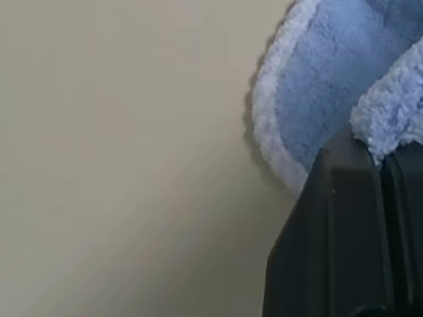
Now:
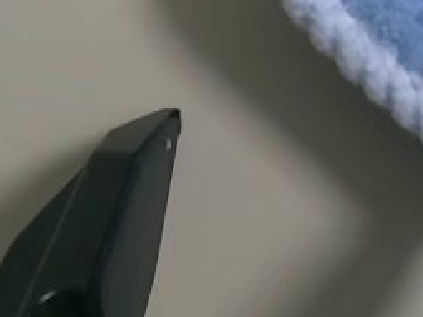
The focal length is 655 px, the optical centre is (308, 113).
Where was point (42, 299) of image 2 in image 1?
on the gripper
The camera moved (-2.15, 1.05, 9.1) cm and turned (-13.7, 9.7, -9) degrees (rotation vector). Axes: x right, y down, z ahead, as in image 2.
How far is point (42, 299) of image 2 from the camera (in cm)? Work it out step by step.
Match in image 1: it moves with the camera, so can't triangulate
Depth by eye ≈ 7.7 cm
